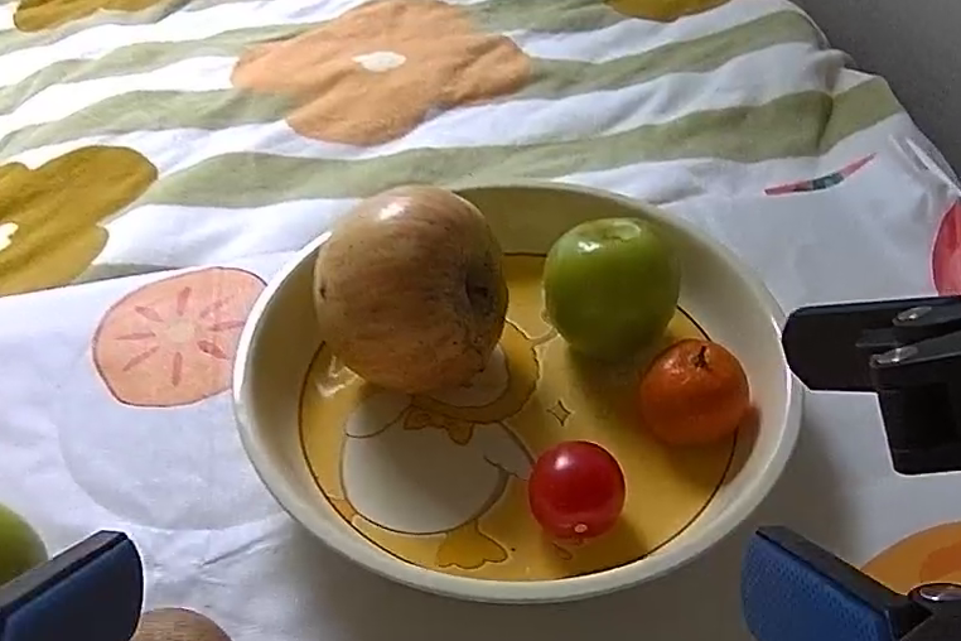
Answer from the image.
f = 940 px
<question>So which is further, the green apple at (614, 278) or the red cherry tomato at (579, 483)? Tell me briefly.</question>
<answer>The green apple is the more distant one.</answer>
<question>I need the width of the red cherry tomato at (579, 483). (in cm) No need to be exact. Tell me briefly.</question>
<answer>I'd say 3 cm.</answer>
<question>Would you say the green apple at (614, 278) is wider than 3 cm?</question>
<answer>yes</answer>
